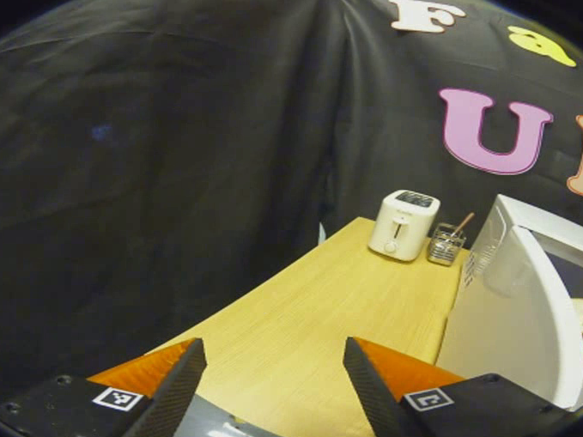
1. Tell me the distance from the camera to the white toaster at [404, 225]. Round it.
56 centimetres.
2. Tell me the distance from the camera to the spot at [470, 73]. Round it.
51 centimetres.
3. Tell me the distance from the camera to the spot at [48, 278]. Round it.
31 centimetres.
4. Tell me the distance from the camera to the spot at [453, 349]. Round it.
28 centimetres.
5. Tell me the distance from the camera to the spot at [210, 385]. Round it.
27 centimetres.
